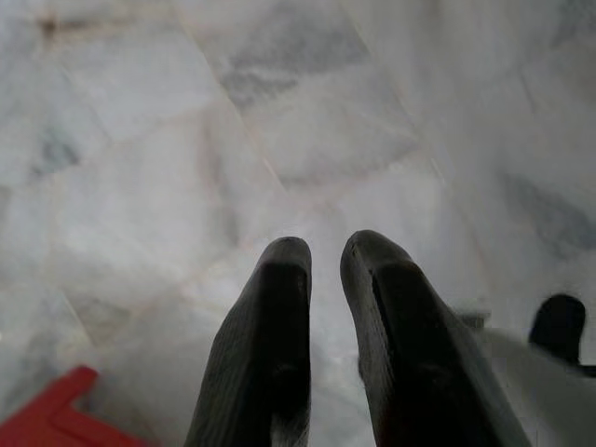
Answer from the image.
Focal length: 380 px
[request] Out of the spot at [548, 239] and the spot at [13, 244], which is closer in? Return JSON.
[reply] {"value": "spot at [548, 239]"}
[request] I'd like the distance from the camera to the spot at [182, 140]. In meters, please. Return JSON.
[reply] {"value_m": 0.689}
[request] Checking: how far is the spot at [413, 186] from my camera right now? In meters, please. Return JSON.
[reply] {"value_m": 0.647}
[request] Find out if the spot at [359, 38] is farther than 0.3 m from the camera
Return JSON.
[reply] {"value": true}
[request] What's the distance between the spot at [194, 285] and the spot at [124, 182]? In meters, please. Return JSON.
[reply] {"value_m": 0.231}
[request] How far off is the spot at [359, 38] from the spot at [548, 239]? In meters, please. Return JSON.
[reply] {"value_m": 0.468}
